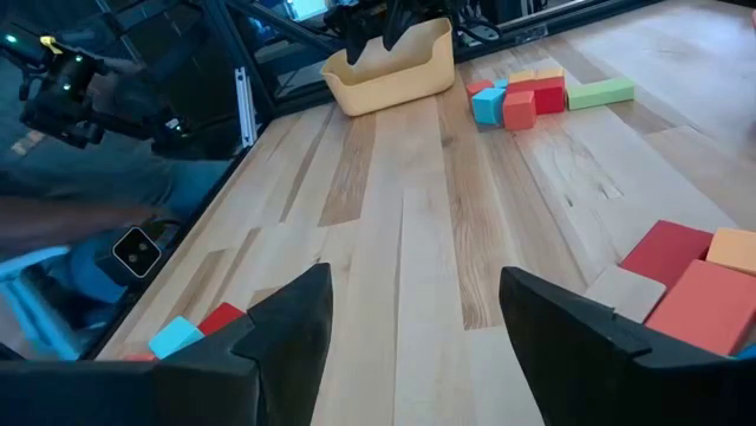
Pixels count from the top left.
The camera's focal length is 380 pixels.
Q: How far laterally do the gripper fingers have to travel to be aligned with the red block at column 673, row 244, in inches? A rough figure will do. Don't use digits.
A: Six inches right
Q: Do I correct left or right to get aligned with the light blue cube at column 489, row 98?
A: Right
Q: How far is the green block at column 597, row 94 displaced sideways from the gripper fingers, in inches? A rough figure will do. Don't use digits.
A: Eight inches right
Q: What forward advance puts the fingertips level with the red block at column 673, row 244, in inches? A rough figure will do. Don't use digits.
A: Four inches
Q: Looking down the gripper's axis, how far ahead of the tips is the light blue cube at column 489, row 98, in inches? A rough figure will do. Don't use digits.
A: Fourteen inches
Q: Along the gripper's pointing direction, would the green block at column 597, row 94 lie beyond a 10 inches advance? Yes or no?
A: Yes
